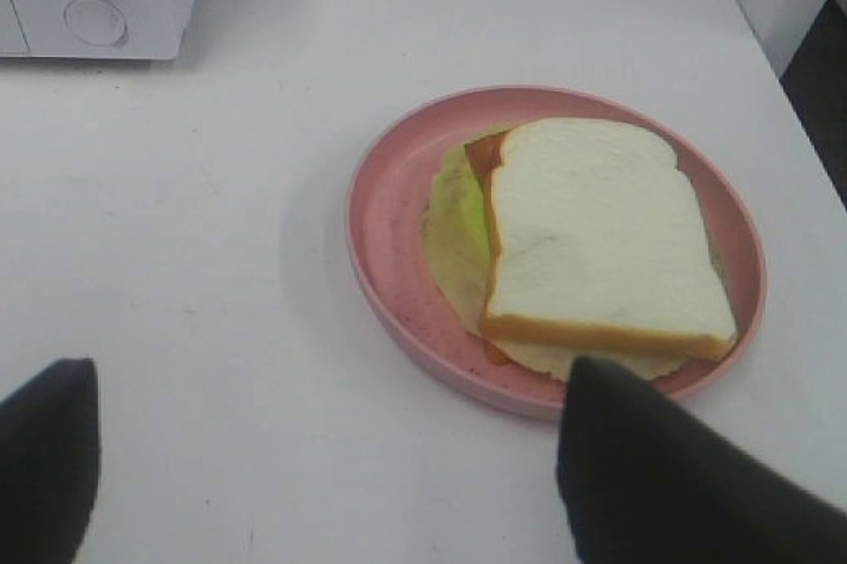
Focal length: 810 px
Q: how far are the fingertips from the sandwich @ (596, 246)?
0.292 m

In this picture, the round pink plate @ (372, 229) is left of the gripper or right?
Right

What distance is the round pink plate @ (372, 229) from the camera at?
0.443 m

